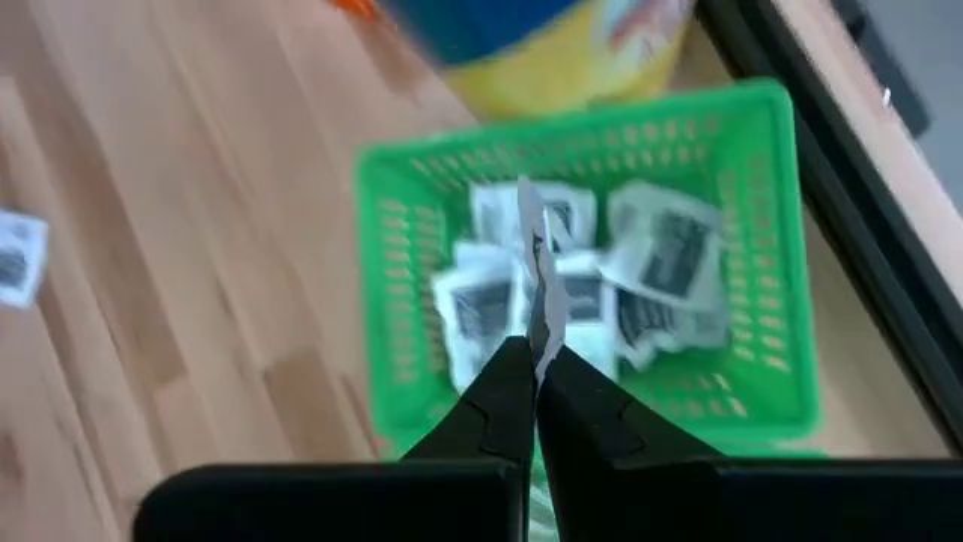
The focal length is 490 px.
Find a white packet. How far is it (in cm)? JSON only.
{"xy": [24, 228], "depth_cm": 30.4}
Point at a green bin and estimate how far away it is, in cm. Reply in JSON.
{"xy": [707, 142], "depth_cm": 18.5}
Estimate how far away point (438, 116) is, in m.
0.240
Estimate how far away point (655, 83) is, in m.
0.188
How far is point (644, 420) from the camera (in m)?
0.067
